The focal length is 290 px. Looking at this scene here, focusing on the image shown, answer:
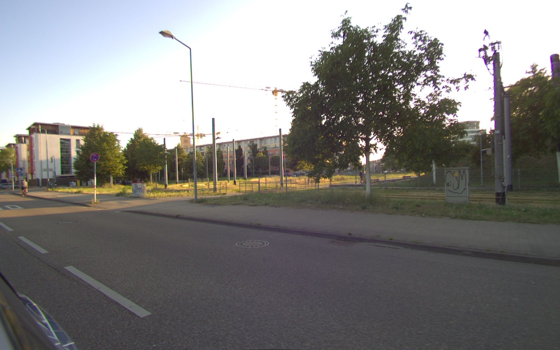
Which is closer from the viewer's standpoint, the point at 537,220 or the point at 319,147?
the point at 537,220

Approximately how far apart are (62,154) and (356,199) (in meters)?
82.2

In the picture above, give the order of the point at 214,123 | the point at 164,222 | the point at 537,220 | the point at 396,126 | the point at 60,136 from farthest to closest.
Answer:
1. the point at 60,136
2. the point at 214,123
3. the point at 396,126
4. the point at 164,222
5. the point at 537,220

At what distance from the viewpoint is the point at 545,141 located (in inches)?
816

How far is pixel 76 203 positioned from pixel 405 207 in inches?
799

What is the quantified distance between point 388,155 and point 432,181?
14800 millimetres

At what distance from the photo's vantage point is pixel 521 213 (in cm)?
877

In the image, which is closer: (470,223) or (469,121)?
(470,223)

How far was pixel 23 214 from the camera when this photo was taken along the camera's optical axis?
556 inches

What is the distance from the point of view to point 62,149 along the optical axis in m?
72.3

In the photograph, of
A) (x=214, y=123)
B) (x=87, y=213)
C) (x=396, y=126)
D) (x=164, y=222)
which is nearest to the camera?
(x=164, y=222)

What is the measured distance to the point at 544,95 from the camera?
19.9 meters

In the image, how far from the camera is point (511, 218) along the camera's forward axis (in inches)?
315

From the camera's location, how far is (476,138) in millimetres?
25925

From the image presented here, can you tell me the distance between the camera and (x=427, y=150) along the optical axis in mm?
11483

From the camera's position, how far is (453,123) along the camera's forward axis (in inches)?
388

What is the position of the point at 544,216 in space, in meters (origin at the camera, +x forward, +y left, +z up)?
(8.45, -7.82, -1.19)

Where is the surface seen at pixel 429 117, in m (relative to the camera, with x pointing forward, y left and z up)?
(10.66, -5.63, 1.99)

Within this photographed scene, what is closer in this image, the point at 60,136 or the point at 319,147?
the point at 319,147

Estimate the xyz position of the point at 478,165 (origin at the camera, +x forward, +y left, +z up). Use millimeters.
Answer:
(25016, -17443, 684)

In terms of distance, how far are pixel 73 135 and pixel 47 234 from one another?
81017 millimetres

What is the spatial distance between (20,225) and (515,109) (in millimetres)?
54969

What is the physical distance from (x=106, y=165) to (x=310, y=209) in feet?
133
